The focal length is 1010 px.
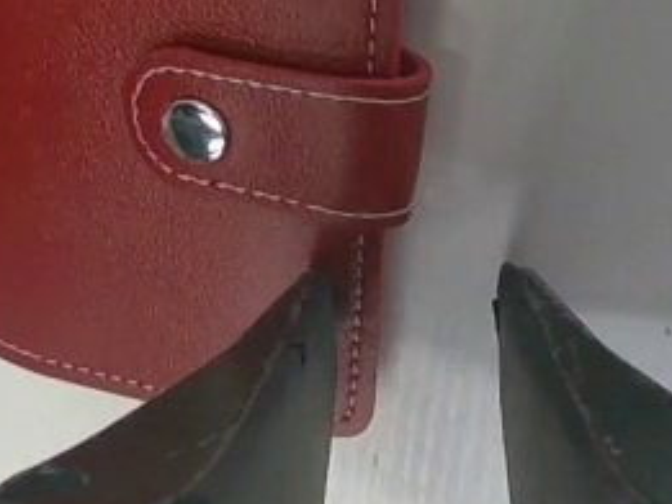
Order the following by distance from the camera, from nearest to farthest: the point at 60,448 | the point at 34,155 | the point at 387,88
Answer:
the point at 387,88 < the point at 34,155 < the point at 60,448

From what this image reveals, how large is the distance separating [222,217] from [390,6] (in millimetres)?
43

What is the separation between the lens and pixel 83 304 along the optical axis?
0.565 feet

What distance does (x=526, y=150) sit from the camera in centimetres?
14.1

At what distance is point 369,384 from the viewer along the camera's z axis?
0.531 ft

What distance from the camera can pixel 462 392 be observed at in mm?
167

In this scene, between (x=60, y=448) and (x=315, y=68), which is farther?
(x=60, y=448)

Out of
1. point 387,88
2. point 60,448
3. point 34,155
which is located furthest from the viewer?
point 60,448

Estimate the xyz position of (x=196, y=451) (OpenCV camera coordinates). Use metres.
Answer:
(-0.011, 0.016, 0.084)

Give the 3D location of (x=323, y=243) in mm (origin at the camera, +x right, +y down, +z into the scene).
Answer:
(-2, -2, 151)

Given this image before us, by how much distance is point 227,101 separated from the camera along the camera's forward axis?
14.3 centimetres

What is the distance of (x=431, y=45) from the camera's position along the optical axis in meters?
0.141

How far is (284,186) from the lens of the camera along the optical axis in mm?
147

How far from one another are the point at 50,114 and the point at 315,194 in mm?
45

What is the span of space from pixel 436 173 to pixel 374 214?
0.040 feet

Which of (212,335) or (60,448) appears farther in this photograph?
(60,448)

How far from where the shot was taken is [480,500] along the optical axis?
17.7 cm

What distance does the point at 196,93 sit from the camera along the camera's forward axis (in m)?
0.145

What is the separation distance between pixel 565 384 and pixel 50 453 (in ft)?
0.500

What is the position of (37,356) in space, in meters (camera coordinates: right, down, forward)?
(-0.052, 0.017, 0.180)

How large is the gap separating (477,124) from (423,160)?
0.011 metres

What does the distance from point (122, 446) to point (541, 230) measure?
0.079 metres
